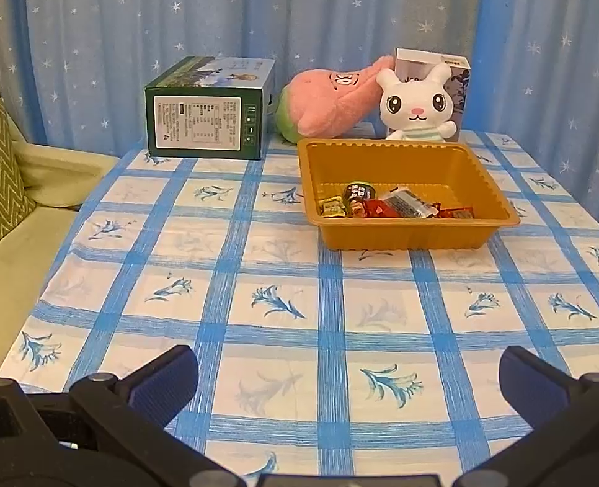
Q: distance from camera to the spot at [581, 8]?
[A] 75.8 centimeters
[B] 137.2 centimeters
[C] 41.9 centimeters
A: [A]
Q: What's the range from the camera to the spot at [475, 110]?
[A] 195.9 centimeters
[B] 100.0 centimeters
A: [B]
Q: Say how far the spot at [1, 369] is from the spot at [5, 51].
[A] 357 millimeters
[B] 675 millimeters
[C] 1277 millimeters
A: [C]
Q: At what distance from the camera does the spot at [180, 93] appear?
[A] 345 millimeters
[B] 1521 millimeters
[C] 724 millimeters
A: [C]
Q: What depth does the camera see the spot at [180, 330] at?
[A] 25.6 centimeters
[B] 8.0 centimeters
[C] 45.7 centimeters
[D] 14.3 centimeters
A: [C]
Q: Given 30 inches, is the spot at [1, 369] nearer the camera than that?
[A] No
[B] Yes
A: [B]
